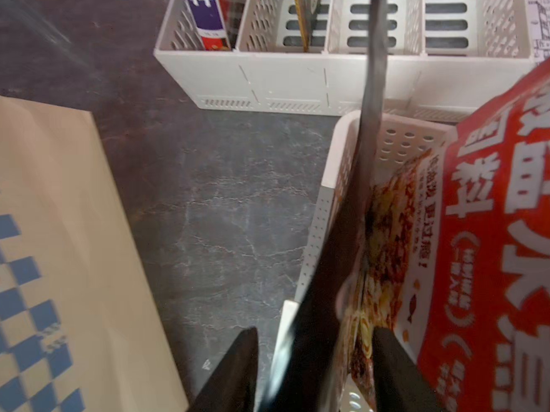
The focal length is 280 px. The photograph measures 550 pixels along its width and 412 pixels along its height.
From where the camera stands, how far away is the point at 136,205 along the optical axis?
343 millimetres

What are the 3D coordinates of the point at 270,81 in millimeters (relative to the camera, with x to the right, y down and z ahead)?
(-3, -114, 271)

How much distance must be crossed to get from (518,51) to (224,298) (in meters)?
0.335

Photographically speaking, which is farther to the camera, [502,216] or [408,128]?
[408,128]

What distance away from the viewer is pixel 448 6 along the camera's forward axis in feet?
0.967

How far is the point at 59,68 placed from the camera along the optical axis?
1.396 feet

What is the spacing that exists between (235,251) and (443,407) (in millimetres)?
249

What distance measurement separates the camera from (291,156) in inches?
12.13

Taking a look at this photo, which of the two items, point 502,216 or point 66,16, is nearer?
point 502,216

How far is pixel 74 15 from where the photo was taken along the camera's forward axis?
17.60 inches

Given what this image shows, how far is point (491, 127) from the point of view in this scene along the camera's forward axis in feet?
0.288

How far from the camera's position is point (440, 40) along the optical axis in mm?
289

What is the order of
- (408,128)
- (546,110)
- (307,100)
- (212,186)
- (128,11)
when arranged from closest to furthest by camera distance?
(546,110) < (408,128) < (307,100) < (212,186) < (128,11)

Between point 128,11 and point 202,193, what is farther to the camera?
point 128,11

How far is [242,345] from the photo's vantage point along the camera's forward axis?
88 mm

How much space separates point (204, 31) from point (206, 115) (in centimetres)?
9.3

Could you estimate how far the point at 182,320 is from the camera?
299mm

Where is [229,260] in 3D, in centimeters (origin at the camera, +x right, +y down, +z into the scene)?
(-4.5, 5.1, 30.1)

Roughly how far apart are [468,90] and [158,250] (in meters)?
0.339

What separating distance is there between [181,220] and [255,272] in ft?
0.331

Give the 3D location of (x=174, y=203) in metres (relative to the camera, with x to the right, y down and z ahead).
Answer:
(-0.110, -0.004, 0.332)

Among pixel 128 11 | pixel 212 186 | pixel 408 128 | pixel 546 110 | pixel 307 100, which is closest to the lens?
pixel 546 110

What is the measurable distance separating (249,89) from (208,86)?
0.045m
